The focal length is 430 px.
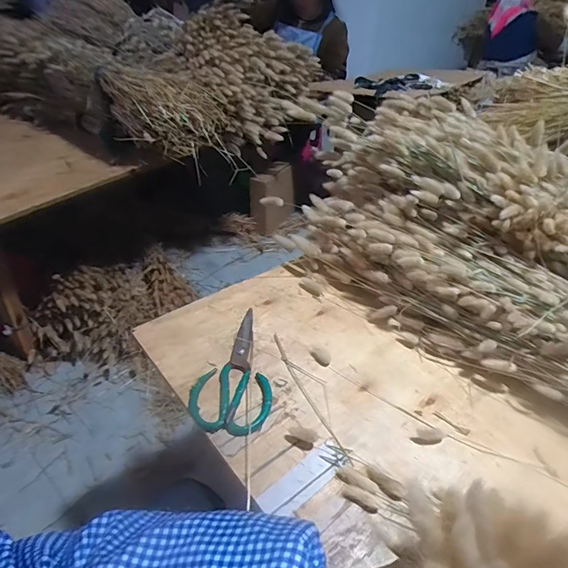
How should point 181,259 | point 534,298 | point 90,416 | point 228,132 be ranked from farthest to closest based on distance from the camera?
1. point 181,259
2. point 228,132
3. point 90,416
4. point 534,298

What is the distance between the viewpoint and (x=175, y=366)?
24.27 inches

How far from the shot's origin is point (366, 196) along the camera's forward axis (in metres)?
0.832

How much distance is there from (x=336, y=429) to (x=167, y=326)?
307mm

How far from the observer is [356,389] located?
60.4 cm

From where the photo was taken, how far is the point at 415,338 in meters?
0.671

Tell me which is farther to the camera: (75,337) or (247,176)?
(247,176)

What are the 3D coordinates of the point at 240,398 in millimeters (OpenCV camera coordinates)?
(-58, 152, 577)

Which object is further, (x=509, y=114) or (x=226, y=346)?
(x=509, y=114)

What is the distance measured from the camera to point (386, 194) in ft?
2.542

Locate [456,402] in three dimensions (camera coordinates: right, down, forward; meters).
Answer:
(0.238, 0.164, 0.596)

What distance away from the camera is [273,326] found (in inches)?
27.34

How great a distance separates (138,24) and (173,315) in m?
1.346

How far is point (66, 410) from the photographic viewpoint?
3.946 feet

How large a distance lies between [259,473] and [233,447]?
0.149 feet

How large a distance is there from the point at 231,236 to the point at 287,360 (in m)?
1.430

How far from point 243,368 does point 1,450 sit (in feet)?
2.852

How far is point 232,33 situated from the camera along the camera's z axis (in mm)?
1398

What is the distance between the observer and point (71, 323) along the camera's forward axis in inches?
51.29

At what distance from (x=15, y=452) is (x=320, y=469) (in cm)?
96.1

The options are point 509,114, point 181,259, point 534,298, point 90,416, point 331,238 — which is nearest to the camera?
point 534,298

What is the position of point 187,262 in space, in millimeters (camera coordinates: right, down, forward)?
(-419, -95, 1878)

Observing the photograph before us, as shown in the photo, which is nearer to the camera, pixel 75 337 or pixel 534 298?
pixel 534 298
